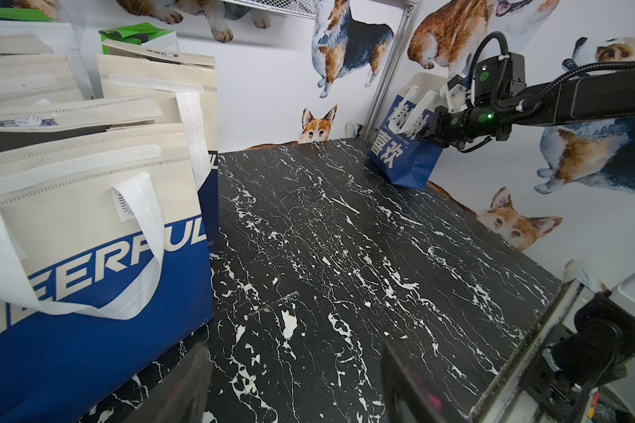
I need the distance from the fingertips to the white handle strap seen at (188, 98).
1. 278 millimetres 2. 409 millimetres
1
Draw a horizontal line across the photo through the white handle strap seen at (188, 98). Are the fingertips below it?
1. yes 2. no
1
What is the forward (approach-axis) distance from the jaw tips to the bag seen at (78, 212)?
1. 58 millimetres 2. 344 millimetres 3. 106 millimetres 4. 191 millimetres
3
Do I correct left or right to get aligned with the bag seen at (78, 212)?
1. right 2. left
2
